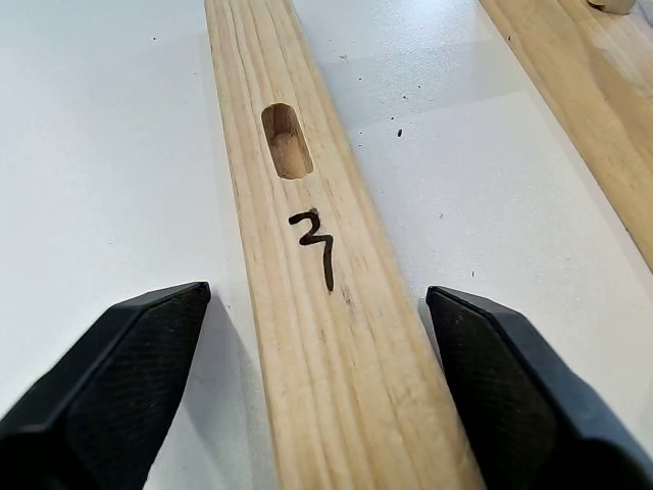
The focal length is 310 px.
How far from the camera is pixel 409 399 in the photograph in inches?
2.71

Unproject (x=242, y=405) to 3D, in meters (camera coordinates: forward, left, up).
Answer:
(0.087, 0.024, -0.039)

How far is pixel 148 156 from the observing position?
0.12 meters

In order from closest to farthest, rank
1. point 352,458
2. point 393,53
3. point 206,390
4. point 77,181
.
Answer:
point 352,458 → point 206,390 → point 77,181 → point 393,53

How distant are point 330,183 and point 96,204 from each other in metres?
0.09

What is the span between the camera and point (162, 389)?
7.5cm

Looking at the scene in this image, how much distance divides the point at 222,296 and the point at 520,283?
101mm

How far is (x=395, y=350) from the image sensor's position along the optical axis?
6.9 cm

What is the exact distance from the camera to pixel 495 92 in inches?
5.51

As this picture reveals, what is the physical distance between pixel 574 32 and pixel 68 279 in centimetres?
22.7

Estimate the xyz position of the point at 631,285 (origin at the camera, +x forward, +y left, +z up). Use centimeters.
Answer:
(10.9, -10.7, -0.6)

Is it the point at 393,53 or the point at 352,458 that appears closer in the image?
the point at 352,458

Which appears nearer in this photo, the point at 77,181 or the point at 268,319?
the point at 268,319

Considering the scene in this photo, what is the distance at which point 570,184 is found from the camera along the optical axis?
0.411ft

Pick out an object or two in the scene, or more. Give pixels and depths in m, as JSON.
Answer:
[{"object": "loose slotted leg", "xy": [315, 256], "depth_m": 0.082}]

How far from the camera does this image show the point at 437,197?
11.9 cm

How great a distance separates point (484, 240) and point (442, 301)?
0.04m

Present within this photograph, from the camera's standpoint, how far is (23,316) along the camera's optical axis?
96 millimetres
